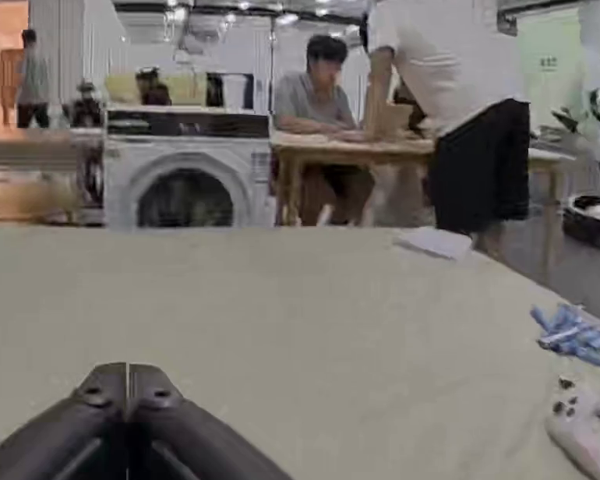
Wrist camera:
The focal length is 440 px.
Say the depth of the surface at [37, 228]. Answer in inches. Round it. That's 36 inches.
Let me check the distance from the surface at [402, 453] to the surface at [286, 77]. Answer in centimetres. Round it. The distance is about 225 centimetres.
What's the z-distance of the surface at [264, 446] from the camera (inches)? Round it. 16 inches, roughly.
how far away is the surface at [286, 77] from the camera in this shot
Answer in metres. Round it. About 2.37 metres from the camera.
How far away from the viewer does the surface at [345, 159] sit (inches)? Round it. It's 65 inches away.
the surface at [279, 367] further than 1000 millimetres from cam Nope
